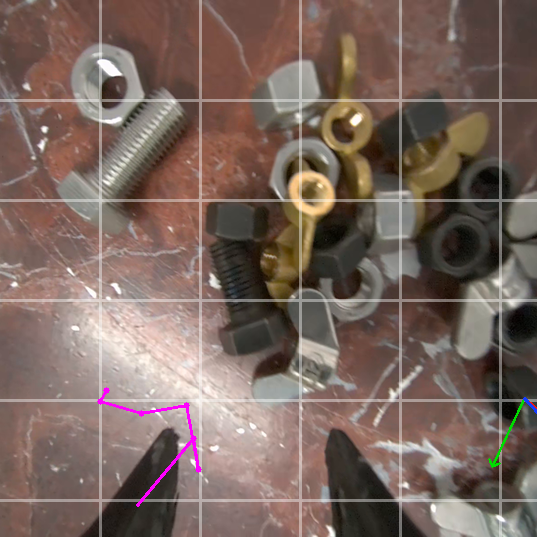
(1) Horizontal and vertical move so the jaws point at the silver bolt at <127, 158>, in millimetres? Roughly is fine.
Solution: Left 44 mm and up 73 mm.
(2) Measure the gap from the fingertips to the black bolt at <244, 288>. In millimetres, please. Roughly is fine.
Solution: Approximately 47 mm.
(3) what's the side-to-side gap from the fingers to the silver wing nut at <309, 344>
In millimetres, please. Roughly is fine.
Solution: Right 21 mm.
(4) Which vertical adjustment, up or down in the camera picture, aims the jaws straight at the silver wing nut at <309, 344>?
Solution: Up.
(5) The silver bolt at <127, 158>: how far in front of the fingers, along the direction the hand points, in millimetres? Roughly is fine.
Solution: Approximately 47 mm.
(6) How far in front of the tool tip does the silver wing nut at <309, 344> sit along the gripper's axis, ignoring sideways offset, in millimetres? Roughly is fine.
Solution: Approximately 29 mm.
